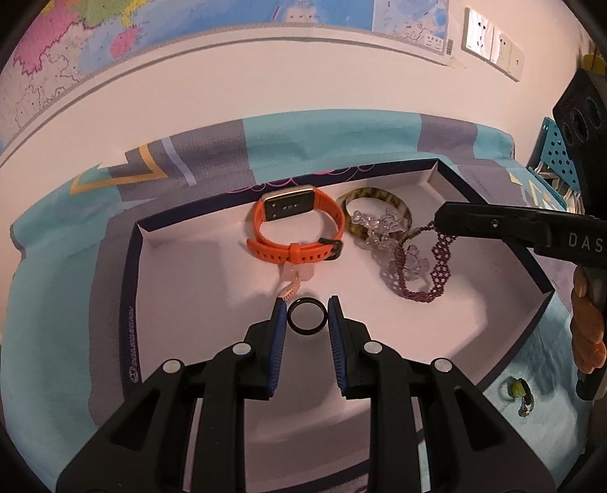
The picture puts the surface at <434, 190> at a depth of 22.5 cm.
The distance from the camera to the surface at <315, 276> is 15.3 cm.
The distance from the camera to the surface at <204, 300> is 13.8 cm.
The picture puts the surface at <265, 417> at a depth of 9.6 cm.
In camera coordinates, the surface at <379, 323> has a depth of 13.3 cm.
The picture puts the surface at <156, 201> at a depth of 19.9 cm.
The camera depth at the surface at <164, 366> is 6.4 cm.
